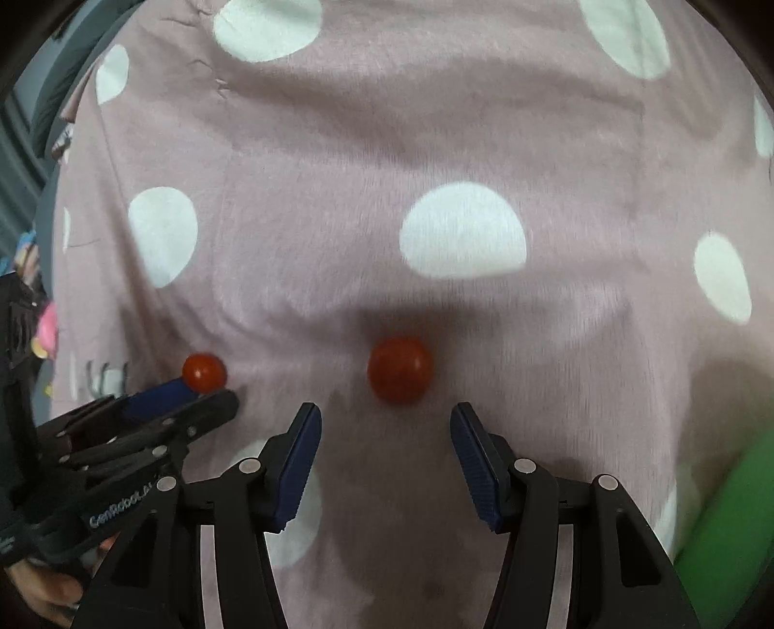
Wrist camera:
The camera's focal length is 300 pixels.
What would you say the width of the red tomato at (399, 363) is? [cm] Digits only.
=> 2.8
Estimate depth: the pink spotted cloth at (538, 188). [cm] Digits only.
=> 13.7
